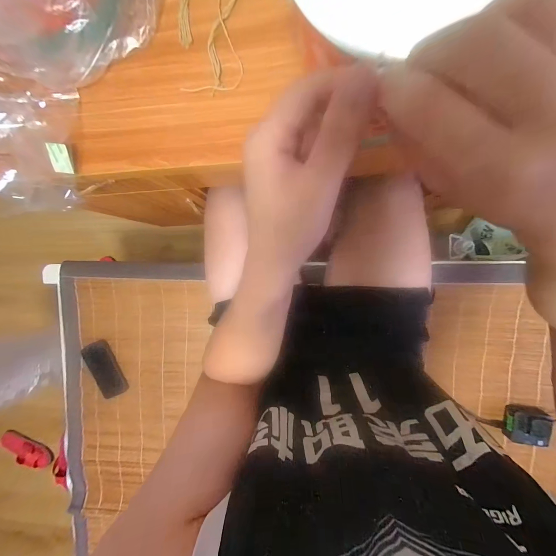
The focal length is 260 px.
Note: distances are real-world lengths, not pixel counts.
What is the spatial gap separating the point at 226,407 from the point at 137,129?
1.089 feet

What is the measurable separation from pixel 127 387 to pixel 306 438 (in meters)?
0.60

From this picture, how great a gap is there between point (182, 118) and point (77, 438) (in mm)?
879

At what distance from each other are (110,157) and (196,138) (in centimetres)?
10.3

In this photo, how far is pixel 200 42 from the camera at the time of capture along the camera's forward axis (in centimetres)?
27.2

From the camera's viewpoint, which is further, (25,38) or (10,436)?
(10,436)

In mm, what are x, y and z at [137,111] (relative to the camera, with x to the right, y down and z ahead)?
(-154, -183, 286)

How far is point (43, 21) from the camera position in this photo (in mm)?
225

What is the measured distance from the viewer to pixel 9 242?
968mm

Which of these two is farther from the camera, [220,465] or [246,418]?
[246,418]

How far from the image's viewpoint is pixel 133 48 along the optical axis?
278 mm

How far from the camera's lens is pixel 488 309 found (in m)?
0.58

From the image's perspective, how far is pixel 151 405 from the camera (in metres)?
0.69

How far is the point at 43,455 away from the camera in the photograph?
1205 mm

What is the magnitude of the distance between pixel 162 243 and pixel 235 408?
0.96m

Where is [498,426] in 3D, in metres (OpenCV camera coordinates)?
(0.510, 0.344, 0.602)

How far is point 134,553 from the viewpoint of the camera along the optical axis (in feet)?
0.57

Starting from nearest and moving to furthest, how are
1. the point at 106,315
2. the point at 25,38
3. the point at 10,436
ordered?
the point at 25,38 → the point at 106,315 → the point at 10,436

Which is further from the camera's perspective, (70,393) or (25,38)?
(70,393)

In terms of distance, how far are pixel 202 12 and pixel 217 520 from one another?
464 mm

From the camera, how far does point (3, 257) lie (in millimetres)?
976

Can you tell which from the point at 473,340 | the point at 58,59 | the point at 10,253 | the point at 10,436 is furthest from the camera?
the point at 10,436

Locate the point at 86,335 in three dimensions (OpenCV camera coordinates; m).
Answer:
(-0.500, 0.149, 0.680)
